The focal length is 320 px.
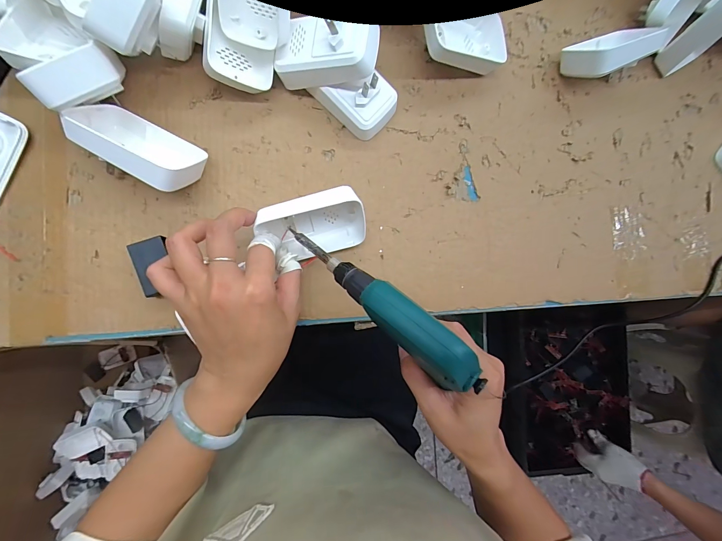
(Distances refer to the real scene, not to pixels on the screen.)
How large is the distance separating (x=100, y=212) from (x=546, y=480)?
1.522 meters

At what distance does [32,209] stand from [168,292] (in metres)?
0.175

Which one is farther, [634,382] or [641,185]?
[634,382]

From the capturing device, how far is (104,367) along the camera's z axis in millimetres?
932

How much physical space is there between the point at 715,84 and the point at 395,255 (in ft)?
1.536

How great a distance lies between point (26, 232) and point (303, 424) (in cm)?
31.2

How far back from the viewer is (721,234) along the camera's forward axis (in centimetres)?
38.8

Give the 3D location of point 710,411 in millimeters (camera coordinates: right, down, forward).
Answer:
(812, 327, 742)

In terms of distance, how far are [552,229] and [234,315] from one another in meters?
0.342

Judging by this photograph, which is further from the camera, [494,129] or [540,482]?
[540,482]

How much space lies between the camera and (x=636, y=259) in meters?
0.374

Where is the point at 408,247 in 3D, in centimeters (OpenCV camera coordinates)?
(4.9, -2.4, 33.3)

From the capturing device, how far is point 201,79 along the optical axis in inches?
12.14

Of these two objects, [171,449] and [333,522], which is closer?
[333,522]

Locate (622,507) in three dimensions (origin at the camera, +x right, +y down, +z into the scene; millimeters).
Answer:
(996, 906, 1217)

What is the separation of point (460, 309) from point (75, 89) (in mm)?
370

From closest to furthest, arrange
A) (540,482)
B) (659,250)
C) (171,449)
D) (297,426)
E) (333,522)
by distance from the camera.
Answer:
(333,522) < (171,449) < (297,426) < (659,250) < (540,482)

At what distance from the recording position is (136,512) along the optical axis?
9.52 inches

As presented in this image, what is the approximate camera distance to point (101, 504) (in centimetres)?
24.9

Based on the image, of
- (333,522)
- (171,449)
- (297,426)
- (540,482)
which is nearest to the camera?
(333,522)

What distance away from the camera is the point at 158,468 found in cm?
24.9

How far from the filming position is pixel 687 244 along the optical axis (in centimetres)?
38.1

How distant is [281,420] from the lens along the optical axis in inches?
13.78
